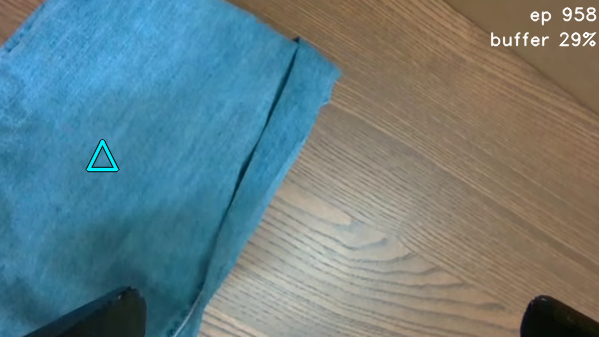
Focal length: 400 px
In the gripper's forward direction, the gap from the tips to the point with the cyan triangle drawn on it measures 18.9 cm.
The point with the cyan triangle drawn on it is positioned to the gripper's left.
